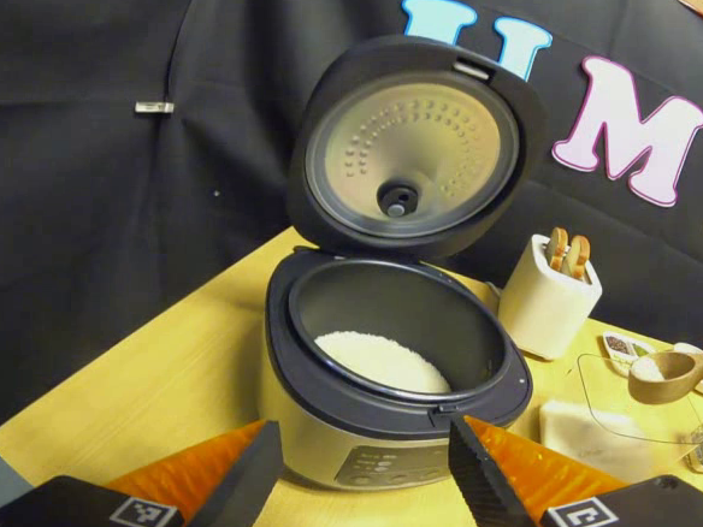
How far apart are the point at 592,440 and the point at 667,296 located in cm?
64.9

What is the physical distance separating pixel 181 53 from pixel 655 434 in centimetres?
128.1

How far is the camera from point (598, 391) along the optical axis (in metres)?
0.504

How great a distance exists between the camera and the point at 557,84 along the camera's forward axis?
643mm

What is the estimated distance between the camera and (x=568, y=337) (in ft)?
1.773

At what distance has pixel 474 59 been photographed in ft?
0.806

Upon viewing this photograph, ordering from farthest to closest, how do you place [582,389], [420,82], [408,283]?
[582,389] > [408,283] > [420,82]

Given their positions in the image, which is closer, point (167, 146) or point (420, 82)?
point (420, 82)

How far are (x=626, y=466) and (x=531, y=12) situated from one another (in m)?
0.940

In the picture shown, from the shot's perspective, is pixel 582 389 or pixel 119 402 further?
pixel 582 389

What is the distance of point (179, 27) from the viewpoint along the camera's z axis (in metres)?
0.688

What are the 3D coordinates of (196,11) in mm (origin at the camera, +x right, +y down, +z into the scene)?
(-381, -684, 681)

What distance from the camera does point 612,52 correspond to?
0.567 metres

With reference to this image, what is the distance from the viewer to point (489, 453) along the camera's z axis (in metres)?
0.108

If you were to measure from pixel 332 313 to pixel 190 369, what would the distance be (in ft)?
0.588

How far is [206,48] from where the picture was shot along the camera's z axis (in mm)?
740

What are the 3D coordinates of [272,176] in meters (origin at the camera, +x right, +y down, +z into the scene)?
(-0.184, -0.228, 0.856)
